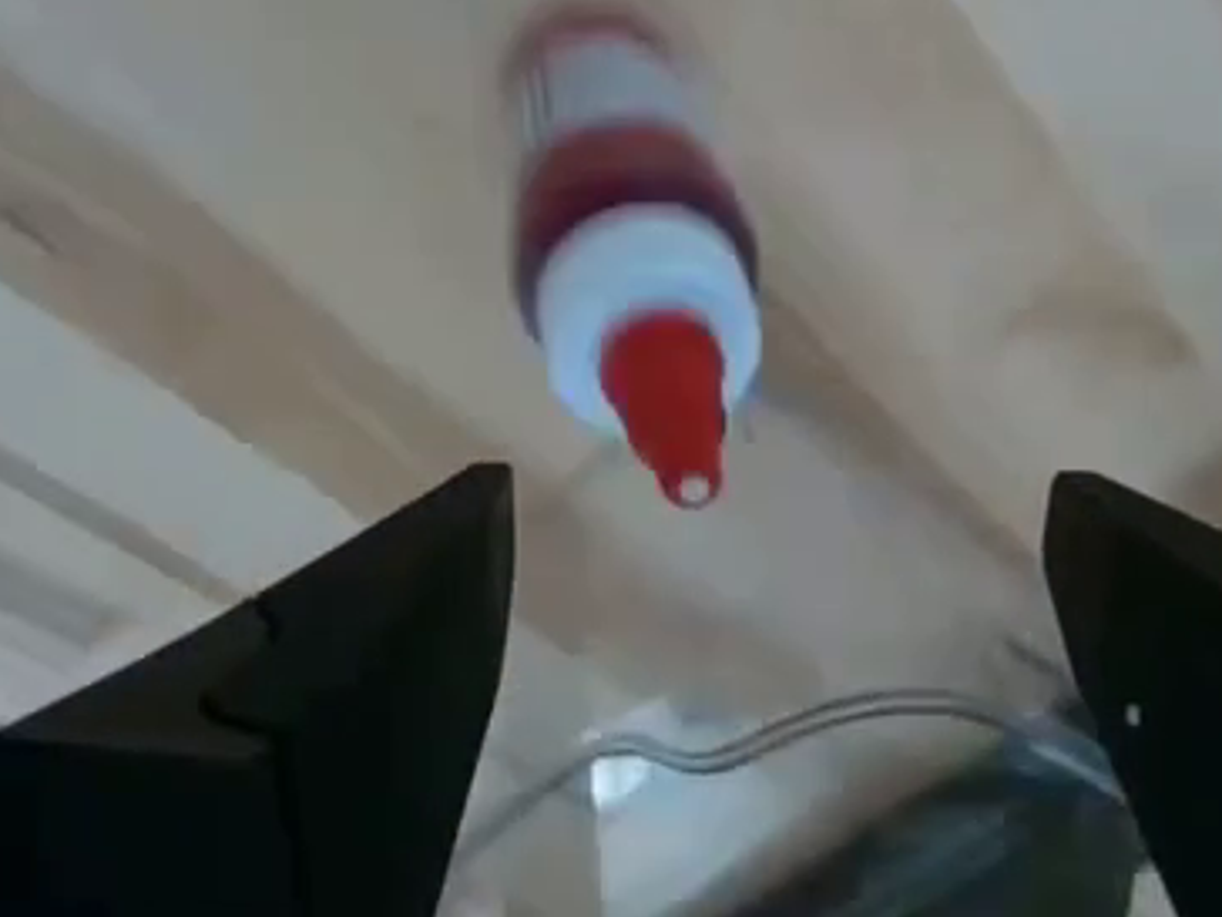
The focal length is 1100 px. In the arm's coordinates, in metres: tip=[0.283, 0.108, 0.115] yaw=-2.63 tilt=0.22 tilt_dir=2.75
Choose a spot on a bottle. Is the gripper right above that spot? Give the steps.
Bottle: at (632, 256)
Going straight down, the gripper lands at: (737, 358)
Error right in the image ~ -0.012 m
Error up in the image ~ 0.010 m
Image right, in the arm's axes = (cos(yaw), sin(yaw)) = (cos(-2.63), sin(-2.63)) = (-0.872, -0.490)
Image up, in the arm's axes = (-sin(yaw), cos(yaw)) = (0.490, -0.872)
Move = error right * image right + error up * image up = -0.012 * (-0.872, -0.490) + 0.010 * (0.490, -0.872) = (0.015, -0.003) m
New position = tip + move = (0.283, 0.108) + (0.015, -0.003) = (0.298, 0.105) m
Length of the move = sqrt(0.015**2 + (-0.003)**2) = 0.015 m
Lined up (within 0.02 m)? 0.015 < 0.02, so yes
